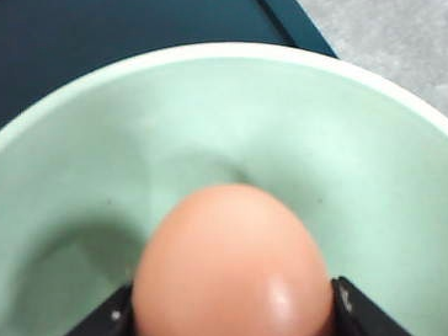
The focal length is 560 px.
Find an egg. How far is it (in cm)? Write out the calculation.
Position in the image: (233, 294)
Edges: (136, 324), (333, 320)
Size in pixels = √((333 - 136)² + (324 - 320)²) = 197 px
True size ≈ 3.7 cm
Distance = focal length × true size / size in pixels = 560 × 3.7 / 197 = 10.5 cm
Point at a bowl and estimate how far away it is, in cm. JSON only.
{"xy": [44, 220], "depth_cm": 13.4}
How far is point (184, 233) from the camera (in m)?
0.106
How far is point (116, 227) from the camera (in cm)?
15.4
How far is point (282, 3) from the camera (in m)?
0.195
